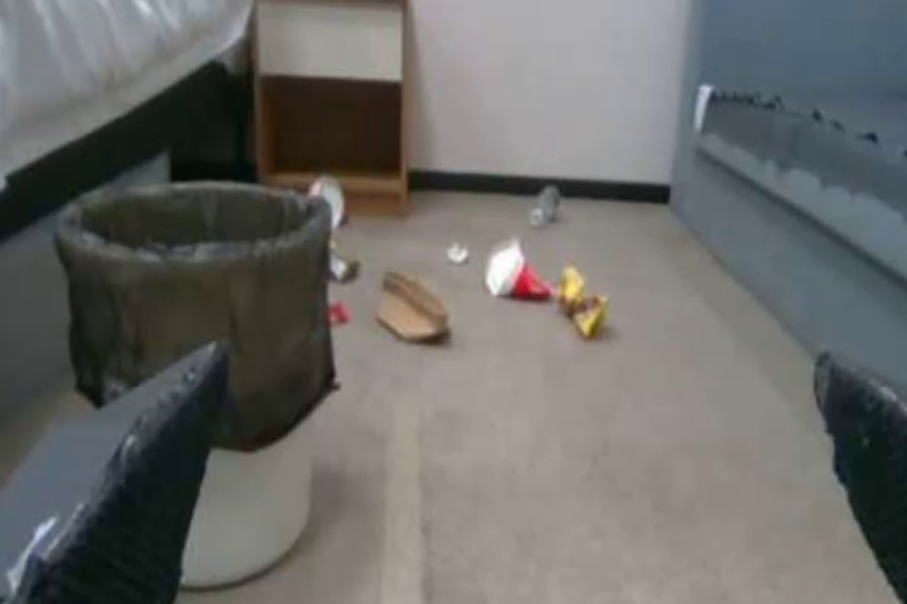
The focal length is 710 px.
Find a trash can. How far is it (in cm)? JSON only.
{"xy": [180, 268], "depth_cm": 55.9}
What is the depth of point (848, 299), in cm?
110.3
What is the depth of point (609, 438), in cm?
95.3
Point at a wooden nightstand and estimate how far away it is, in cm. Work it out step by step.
Pixel: (330, 46)
Edges: (254, 99), (406, 100)
Apparent size = √((406 - 254)² + (100 - 99)²) = 152 px
Physical size ≈ 39.6 cm
Distance = focal length × physical size / apparent size = 710 × 39.6 / 152 = 185.0 cm
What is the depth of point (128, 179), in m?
1.23
